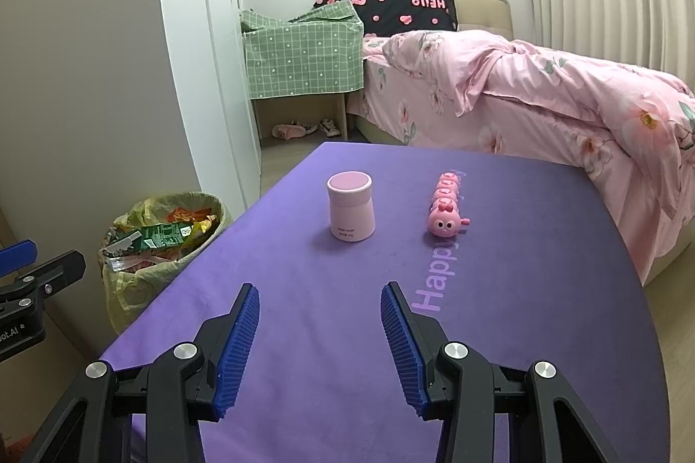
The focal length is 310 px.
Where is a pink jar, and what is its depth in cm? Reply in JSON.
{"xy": [350, 206], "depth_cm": 33.9}
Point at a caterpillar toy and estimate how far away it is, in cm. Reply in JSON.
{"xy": [446, 209], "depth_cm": 32.7}
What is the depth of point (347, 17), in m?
1.718
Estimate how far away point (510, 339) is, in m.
0.217
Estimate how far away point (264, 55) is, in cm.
166.3
